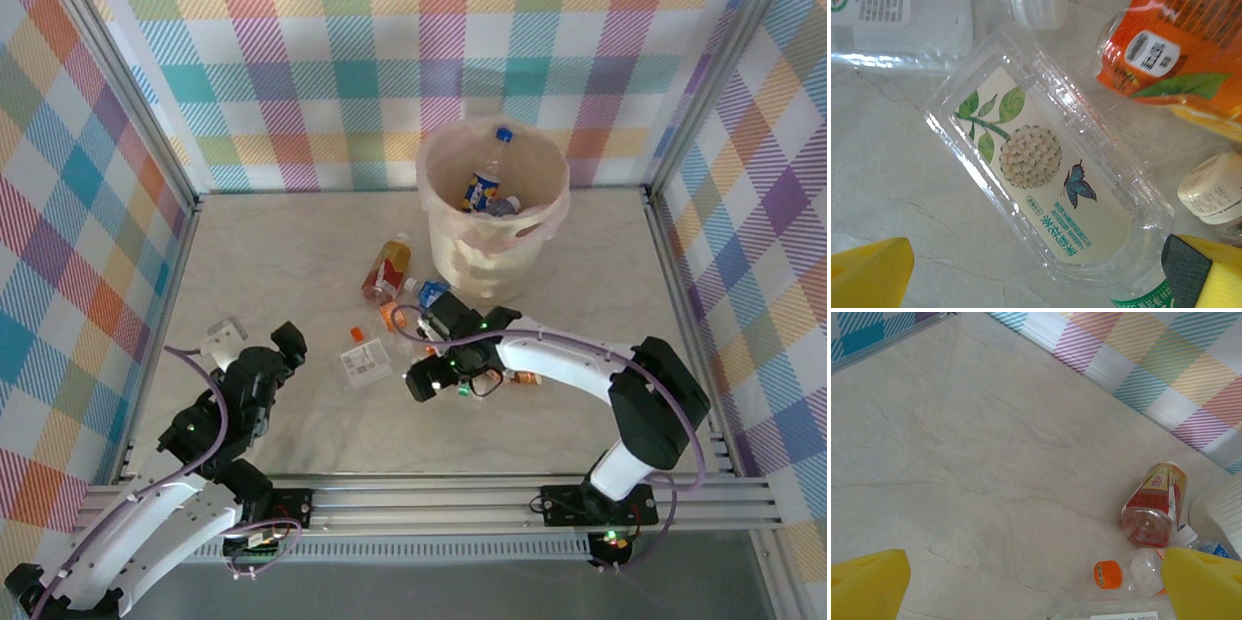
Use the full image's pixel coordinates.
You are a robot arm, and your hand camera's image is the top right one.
Left or right: where is the cream cap at 1213,190 relative to the jaws?
A. left
B. right
B

How far left/right must the TCP travel to sit in line with the orange-labelled bottle at 1178,58?
A. right: 4 centimetres
B. left: 4 centimetres
A

how far forward must the claw go to be level with the cream cap at 1213,190
A. 4 centimetres
B. 2 centimetres
B

To line the tool tip up with the orange-labelled bottle at 1178,58, do you move up or down in the image?
A. down
B. up
B

